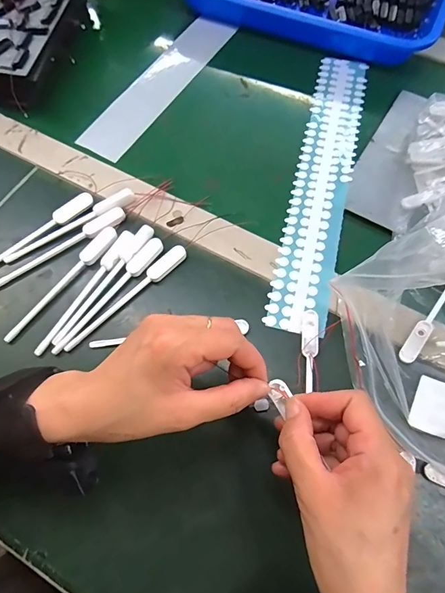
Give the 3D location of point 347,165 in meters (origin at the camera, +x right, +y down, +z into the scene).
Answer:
(0.142, -0.147, 0.429)

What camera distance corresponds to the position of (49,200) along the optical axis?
424mm

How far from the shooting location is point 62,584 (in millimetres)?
276

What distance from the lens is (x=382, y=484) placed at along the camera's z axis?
0.20 m

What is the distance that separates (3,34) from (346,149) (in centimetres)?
41.7

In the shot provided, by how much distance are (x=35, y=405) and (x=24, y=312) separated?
0.15m

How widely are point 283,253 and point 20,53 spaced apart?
0.37m

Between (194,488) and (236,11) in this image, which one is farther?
(236,11)

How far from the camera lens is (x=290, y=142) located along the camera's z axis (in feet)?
1.48

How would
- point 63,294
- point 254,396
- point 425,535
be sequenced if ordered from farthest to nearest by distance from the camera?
point 63,294
point 425,535
point 254,396

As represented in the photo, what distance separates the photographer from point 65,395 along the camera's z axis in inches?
9.78

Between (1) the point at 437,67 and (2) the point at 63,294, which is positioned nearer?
(2) the point at 63,294

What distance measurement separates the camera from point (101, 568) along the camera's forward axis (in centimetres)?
27.8

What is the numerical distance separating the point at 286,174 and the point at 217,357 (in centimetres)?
27.2

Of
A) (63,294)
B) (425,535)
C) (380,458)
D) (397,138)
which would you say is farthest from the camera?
(397,138)

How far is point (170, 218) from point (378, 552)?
338 mm

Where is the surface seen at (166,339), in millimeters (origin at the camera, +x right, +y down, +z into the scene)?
(-33, 26, 227)

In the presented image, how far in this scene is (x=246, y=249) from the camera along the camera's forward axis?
1.280ft

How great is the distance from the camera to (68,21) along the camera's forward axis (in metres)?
0.47

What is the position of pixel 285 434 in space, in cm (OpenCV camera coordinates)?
(4.0, 8.7, 23.2)

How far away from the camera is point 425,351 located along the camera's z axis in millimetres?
335

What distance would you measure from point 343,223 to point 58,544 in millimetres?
383
